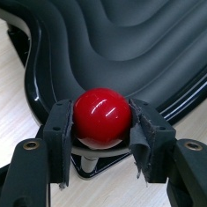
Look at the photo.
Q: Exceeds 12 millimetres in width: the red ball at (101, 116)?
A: Yes
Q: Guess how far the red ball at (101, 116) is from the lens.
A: Around 9.1 centimetres
